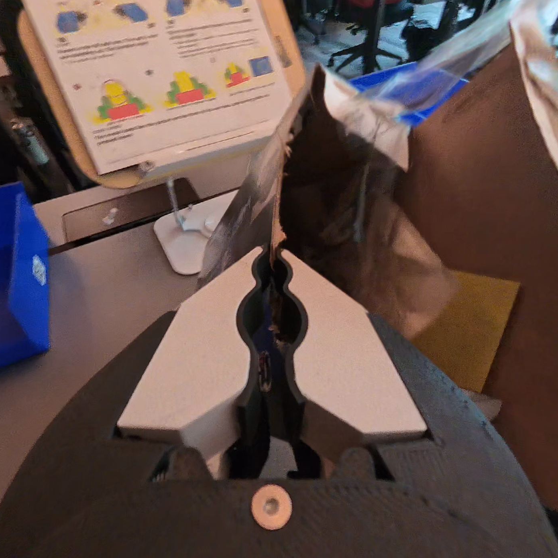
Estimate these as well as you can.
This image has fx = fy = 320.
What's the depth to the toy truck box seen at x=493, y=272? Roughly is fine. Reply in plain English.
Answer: The distance between the camera and the toy truck box seen at x=493, y=272 comes out to 14 centimetres.
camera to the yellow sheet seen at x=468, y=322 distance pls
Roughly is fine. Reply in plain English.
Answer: The image puts the yellow sheet seen at x=468, y=322 at a depth of 15 centimetres.
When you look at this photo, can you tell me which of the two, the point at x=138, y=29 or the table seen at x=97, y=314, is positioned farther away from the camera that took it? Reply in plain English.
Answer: When the point at x=138, y=29 and the table seen at x=97, y=314 are compared by camera distance, the farther is the table seen at x=97, y=314.
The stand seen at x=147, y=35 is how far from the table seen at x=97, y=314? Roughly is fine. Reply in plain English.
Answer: Straight-line distance, the table seen at x=97, y=314 to the stand seen at x=147, y=35: 38 centimetres.
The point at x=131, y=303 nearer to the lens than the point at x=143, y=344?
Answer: no
